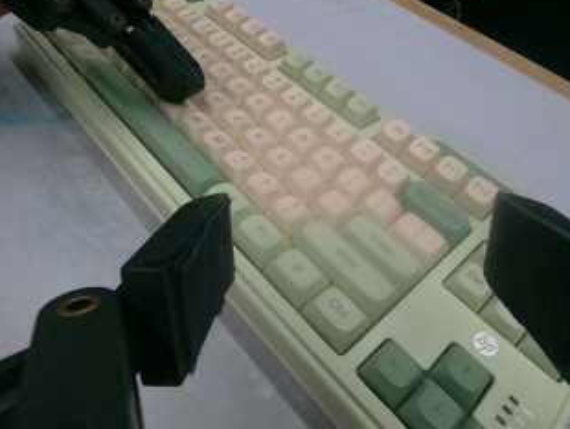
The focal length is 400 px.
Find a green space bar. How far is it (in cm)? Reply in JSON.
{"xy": [195, 173], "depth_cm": 18.7}
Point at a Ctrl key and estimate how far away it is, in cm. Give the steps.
Pixel: (335, 317)
Endpoints: (316, 299), (356, 339)
Apparent size = √((356 − 316)² + (339 − 299)²) = 57 px
Real size ≈ 2.1 cm
Distance = focal length × real size ÷ apparent size = 400 × 2.1 ÷ 57 = 14.7 cm
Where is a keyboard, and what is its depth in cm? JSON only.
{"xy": [363, 295], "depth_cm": 16.0}
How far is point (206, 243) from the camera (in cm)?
8.1
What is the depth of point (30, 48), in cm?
24.5
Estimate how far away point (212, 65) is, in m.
0.250
